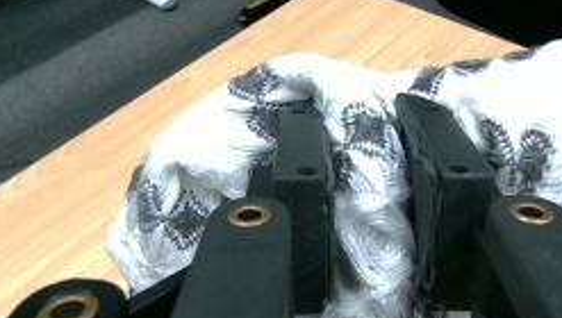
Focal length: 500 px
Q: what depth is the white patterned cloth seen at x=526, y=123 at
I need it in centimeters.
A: 9.6 centimeters or so.
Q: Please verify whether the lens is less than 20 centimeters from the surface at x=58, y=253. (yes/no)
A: no
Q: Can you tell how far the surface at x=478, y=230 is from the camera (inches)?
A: It's 3.1 inches away.
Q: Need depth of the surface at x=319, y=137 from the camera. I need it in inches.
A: Somewhere near 3.6 inches.
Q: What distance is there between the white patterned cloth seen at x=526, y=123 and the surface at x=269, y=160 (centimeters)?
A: Approximately 5.3 centimeters.
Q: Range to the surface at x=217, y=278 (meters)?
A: About 0.062 meters from the camera.
